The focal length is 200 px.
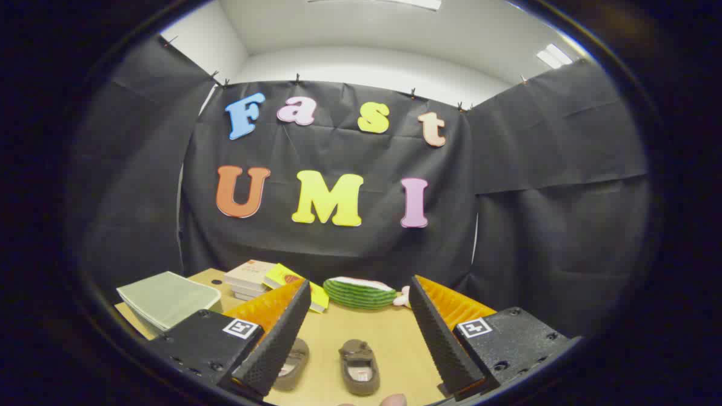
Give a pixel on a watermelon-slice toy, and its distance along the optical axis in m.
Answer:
[361,292], 0.651 m

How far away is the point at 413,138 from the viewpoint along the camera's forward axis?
1075 millimetres

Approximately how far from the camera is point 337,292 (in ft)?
2.207

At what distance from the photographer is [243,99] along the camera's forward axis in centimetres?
97.5

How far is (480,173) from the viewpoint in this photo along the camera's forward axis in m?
1.064

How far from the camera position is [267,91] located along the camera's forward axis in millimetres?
1002

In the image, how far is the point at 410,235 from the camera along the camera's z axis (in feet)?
3.396

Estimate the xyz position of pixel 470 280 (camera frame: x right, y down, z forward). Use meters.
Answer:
(0.683, 0.548, 1.014)

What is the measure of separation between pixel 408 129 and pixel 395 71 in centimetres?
58.7

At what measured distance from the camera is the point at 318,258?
0.956m

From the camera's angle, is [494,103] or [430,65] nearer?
[494,103]

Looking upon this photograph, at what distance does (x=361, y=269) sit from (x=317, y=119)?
38.51 inches

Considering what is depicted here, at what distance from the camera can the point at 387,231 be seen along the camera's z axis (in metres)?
1.006

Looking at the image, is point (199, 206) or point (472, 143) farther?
point (472, 143)

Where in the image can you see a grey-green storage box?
(167, 298)

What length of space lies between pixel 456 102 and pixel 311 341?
1.696m

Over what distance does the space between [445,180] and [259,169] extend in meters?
1.054

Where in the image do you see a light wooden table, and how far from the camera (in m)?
(390, 331), 0.474 m

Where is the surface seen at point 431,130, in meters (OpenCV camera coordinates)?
(0.431, -0.512, 1.096)
